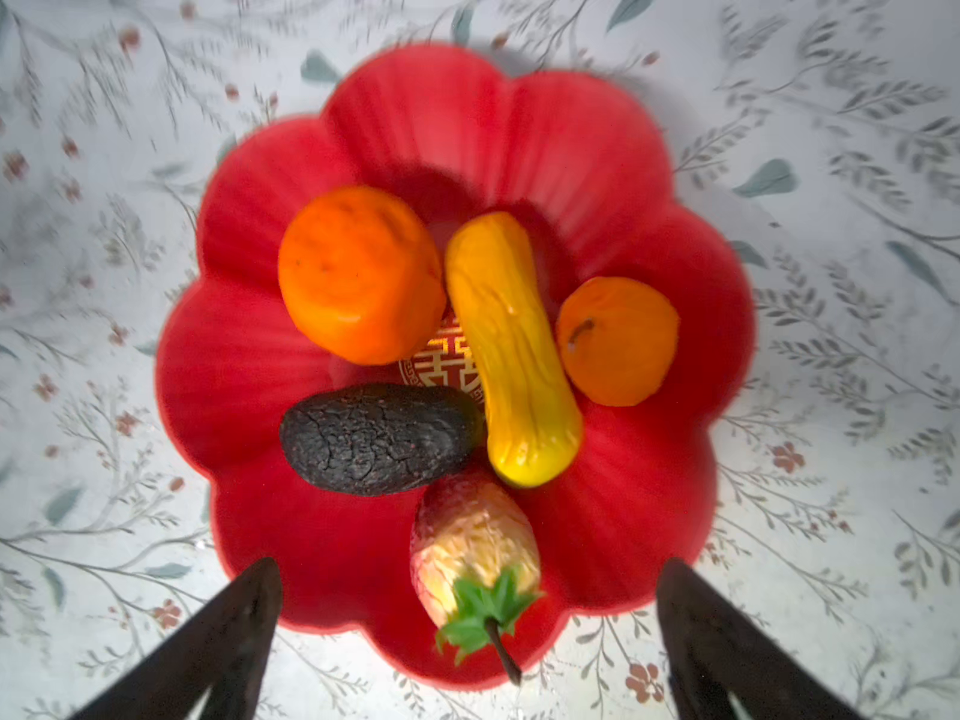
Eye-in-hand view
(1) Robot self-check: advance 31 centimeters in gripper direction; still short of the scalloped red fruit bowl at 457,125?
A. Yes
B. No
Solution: B.
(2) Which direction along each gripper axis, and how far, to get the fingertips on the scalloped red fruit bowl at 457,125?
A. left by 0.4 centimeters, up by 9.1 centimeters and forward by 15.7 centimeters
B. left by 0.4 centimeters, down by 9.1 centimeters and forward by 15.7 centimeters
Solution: A.
